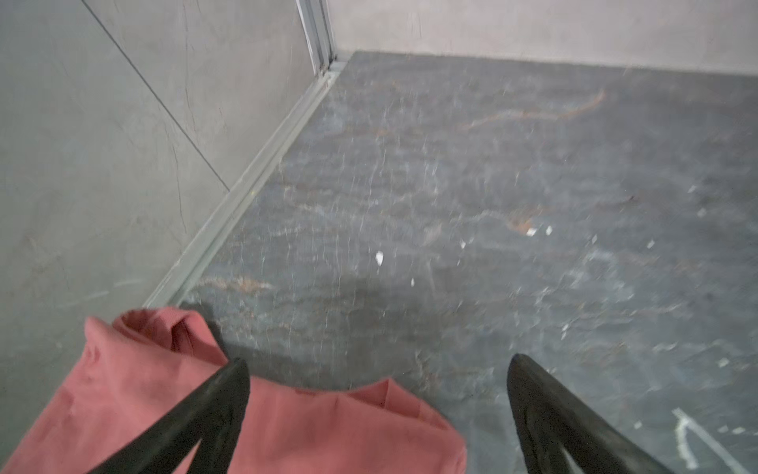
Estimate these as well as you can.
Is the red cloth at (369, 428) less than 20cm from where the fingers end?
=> yes
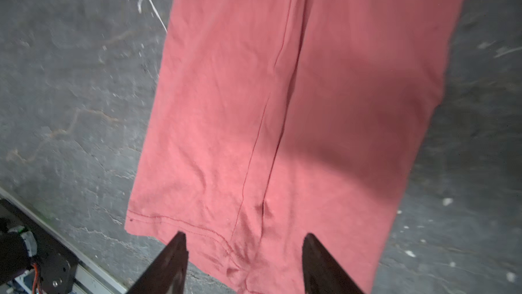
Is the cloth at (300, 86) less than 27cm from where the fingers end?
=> yes
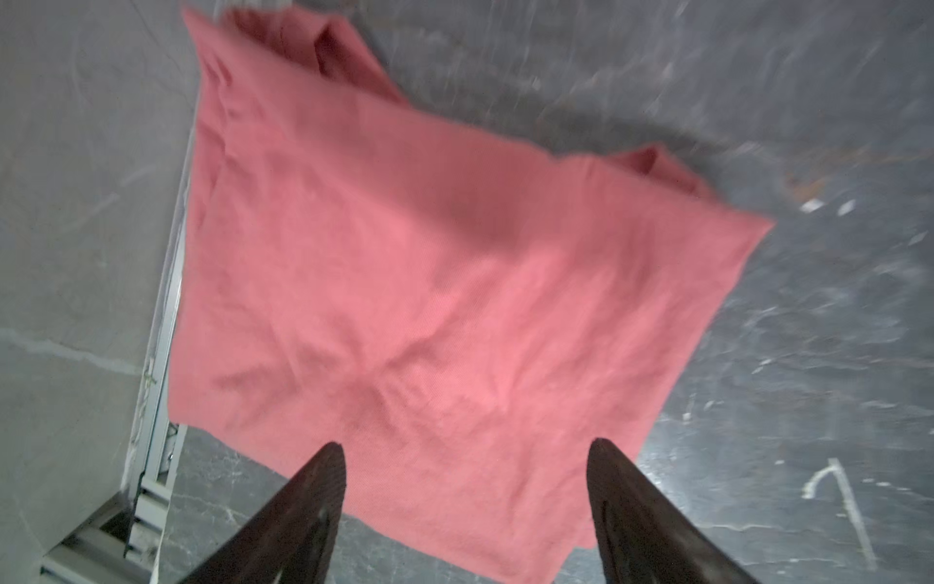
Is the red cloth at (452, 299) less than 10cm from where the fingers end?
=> yes
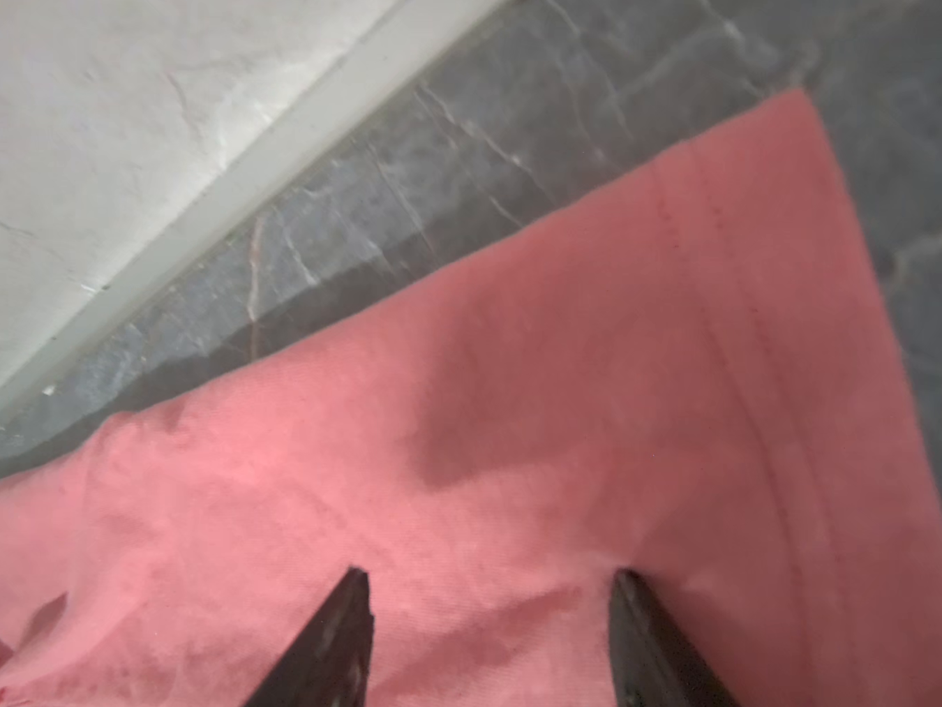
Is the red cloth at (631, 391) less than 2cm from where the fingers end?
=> no
